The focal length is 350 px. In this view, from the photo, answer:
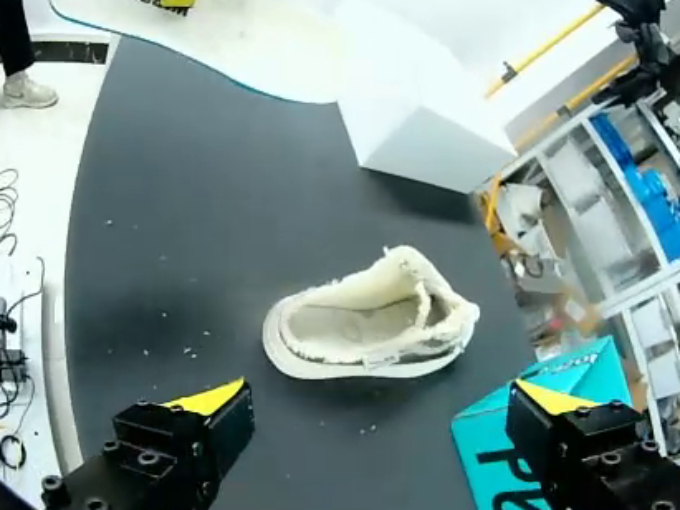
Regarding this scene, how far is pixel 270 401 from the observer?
11.24 inches

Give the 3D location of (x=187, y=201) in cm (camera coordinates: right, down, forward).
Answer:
(-15.7, -5.5, 33.3)

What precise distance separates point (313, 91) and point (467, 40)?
1.848m

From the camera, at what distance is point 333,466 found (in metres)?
0.281

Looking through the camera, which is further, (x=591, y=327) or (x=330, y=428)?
(x=591, y=327)

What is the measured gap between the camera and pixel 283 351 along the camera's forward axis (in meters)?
0.291

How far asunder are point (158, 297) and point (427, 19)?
1781 millimetres

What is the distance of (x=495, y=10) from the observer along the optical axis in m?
1.377

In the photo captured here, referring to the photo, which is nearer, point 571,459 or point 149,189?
point 571,459

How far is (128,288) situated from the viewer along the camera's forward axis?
0.857ft

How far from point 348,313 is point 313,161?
233 millimetres

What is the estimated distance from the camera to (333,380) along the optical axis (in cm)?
33.0

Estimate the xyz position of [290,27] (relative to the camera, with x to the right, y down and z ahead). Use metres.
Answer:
(-0.038, -0.153, 0.199)

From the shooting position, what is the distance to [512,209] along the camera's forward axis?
7.589 feet

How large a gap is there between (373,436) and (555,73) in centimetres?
226.5

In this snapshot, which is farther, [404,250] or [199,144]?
[199,144]

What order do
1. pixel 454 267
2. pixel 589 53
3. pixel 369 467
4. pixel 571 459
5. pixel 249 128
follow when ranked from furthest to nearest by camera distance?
pixel 589 53 → pixel 454 267 → pixel 249 128 → pixel 369 467 → pixel 571 459

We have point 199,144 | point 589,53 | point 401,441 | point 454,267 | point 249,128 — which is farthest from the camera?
point 589,53

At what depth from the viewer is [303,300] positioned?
11.82 inches

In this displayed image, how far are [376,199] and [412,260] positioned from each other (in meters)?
0.193

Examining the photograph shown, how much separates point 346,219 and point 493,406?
296 millimetres

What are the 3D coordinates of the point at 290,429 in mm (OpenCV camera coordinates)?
(-48, 153, 280)

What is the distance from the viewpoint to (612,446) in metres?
0.057
